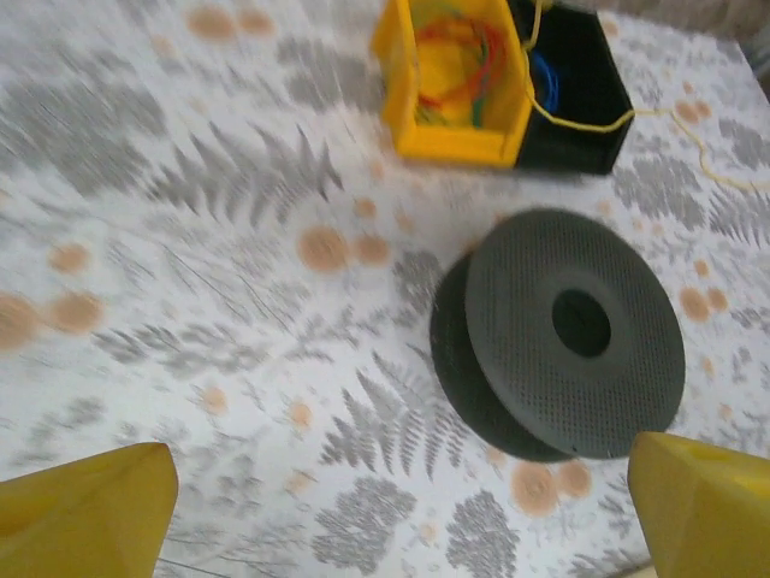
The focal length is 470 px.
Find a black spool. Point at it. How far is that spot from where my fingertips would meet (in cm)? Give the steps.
Where the fingertips would meet: at (398, 461), depth: about 9.4 cm
Black spool: at (566, 331), depth: about 37.5 cm
Forward = object depth - fingertip depth = 37.5 - 9.4 = 28.1 cm
Right of the fingertips: about 14.0 cm
Down from the fingertips: about -0.1 cm
Straight-line distance = sqrt(forward^2 + right^2 + down^2) = sqrt(28.1^2 + 14.0^2 + (-0.1)^2) = 31.4 cm
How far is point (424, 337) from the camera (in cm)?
38.0
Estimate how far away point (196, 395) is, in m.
0.309
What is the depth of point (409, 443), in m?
0.346
